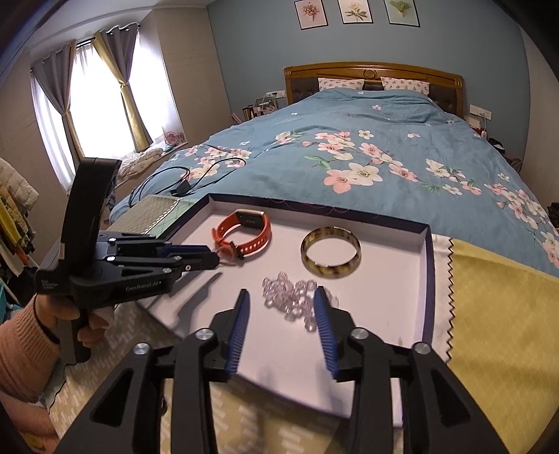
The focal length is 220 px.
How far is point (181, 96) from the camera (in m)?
1.833
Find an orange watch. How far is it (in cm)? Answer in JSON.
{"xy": [247, 218], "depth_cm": 26.2}
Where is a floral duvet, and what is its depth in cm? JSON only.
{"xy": [389, 153], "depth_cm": 60.3}
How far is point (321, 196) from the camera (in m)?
0.428
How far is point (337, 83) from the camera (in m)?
1.506
